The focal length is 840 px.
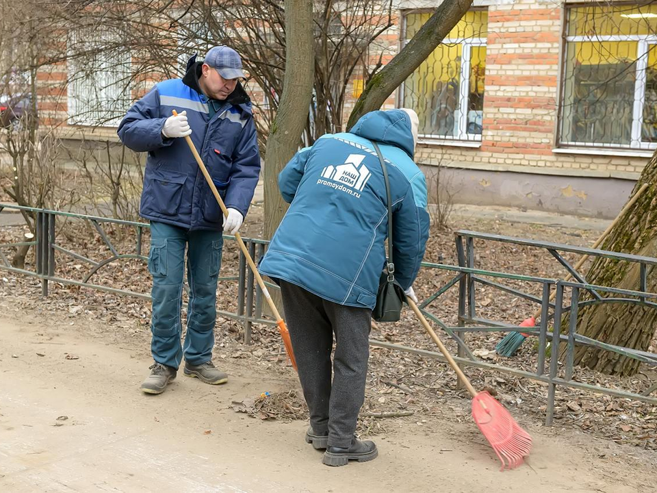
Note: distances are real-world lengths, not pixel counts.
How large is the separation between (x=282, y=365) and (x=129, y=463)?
1.67 m

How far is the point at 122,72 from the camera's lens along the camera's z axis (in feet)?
29.2

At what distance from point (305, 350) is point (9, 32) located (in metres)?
6.51

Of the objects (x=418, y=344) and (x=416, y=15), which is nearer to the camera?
(x=418, y=344)

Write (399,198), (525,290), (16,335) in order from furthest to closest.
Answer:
1. (525,290)
2. (16,335)
3. (399,198)

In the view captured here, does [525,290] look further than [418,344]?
Yes

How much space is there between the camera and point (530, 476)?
3.68m

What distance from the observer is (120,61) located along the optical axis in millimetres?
8297

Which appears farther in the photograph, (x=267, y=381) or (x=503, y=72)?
(x=503, y=72)

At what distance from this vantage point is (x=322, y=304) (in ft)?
12.2

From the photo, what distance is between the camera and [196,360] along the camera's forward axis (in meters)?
4.83

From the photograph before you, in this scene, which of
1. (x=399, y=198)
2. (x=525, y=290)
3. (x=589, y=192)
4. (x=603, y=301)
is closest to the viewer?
(x=399, y=198)

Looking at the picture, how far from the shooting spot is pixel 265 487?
351cm

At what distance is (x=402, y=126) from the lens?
3.66 m

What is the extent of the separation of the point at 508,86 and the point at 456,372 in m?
9.34

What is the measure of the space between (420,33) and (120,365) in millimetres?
2952

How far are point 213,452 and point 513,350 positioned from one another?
7.93 ft

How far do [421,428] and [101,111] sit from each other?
624 centimetres

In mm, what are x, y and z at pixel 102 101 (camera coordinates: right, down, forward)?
(-2723, -1748, 10195)

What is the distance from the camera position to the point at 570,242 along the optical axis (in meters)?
10.1

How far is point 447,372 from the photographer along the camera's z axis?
16.7 ft

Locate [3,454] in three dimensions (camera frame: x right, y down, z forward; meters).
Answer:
(-1.44, 0.92, 3.74)

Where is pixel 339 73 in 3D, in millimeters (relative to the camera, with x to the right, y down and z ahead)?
(106, -1629, 7961)
